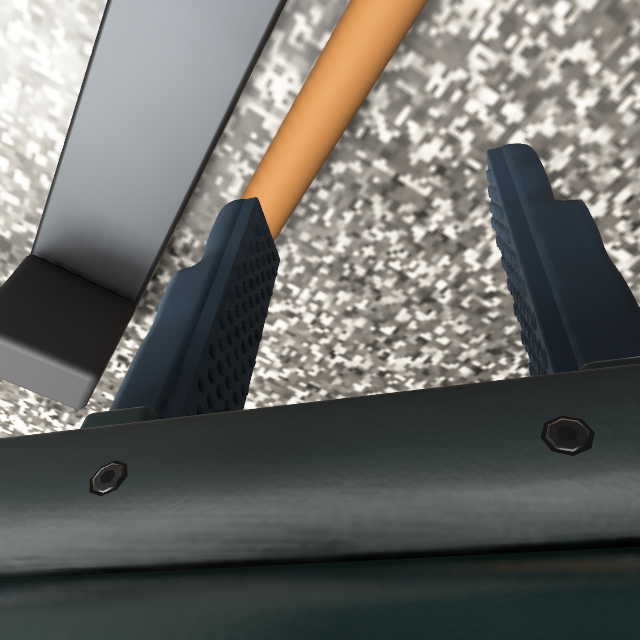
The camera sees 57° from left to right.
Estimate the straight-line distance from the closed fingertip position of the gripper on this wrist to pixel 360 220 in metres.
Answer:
0.143

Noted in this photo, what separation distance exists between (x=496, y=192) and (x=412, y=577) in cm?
9.3

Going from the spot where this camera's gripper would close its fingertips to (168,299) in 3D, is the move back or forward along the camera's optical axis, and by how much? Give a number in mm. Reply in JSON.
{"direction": "back", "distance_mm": 29}

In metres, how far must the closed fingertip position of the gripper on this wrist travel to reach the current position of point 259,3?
0.121

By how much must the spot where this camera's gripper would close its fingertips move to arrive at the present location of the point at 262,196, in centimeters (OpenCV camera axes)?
(-3.9, -2.6, 11.2)

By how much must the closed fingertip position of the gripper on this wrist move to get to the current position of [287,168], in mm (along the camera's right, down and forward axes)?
(-28, -36, 101)

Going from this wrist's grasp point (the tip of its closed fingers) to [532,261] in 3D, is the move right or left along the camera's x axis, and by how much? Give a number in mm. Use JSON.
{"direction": "right", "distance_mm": 22}

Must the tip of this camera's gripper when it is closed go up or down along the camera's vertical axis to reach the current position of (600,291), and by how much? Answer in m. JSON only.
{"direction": "down", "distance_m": 0.024}

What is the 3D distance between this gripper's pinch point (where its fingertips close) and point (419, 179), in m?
0.134

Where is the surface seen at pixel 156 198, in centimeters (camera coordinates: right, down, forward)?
(-7.7, -5.7, 27.9)

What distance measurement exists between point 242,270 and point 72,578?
0.256ft

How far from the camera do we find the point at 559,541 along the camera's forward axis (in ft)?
0.166

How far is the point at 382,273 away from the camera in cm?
30.9

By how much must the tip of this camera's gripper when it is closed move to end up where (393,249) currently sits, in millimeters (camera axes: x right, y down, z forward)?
(23, -8, 150)

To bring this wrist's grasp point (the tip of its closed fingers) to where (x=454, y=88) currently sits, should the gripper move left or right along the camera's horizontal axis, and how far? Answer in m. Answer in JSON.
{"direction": "right", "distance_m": 0.042}

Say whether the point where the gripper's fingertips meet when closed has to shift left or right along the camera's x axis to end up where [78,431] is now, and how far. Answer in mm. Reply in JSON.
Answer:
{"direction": "left", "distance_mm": 45}

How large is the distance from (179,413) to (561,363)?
0.190 ft

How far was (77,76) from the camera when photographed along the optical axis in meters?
0.257

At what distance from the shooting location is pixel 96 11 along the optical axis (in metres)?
0.240

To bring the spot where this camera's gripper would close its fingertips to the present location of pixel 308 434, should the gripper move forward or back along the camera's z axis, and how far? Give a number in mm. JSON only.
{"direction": "back", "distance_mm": 83}
